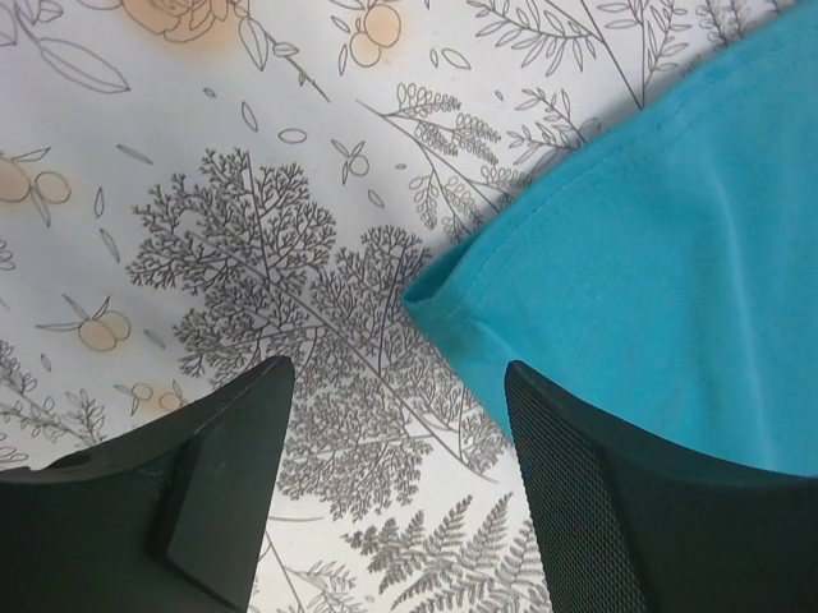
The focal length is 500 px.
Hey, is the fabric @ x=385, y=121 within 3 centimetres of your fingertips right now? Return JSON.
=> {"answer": false}
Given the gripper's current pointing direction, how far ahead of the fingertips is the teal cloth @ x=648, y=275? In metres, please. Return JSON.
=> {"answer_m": 0.042}
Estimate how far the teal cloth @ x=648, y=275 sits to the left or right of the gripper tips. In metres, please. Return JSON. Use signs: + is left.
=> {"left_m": -0.090}
